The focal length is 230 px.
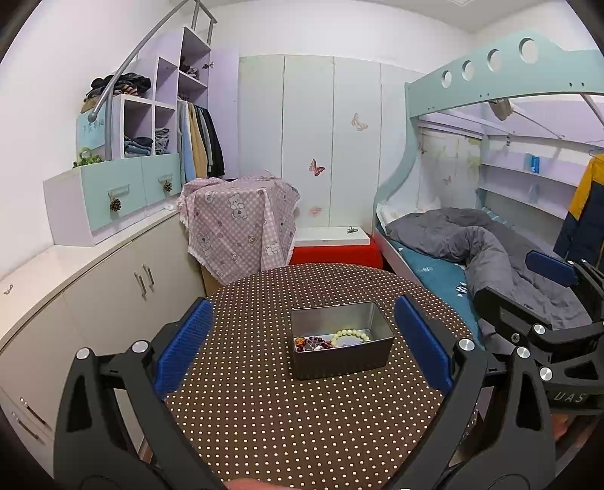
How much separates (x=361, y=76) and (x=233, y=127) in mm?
1084

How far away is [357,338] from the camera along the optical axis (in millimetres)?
365

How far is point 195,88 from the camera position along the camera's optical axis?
1.356m

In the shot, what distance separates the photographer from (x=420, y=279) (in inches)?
42.09

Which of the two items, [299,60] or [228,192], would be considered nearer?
[228,192]

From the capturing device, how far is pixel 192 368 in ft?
0.949

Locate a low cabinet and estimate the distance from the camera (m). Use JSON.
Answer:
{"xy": [113, 286], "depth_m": 0.571}

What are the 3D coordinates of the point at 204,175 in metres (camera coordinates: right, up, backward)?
(-0.613, 0.365, -1.328)

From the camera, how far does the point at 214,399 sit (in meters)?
0.243

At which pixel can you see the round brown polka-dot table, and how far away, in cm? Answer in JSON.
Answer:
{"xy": [264, 414], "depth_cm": 22.9}

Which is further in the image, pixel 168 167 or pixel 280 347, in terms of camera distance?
pixel 168 167

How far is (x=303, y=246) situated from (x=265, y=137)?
0.881m

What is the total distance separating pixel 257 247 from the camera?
46.06 inches

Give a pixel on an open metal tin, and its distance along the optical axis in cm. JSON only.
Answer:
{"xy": [372, 323], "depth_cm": 36.6}

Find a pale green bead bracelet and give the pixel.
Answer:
(353, 333)

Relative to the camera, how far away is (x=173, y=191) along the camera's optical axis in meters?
1.135

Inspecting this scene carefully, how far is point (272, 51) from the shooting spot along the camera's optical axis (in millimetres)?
1430

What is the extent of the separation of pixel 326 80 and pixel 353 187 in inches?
35.65

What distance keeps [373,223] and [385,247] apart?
1.069 ft

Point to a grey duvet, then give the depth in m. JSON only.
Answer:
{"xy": [472, 241], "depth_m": 1.010}

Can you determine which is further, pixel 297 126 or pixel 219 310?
pixel 297 126

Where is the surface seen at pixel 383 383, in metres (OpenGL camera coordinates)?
(0.115, -0.215, -0.270)
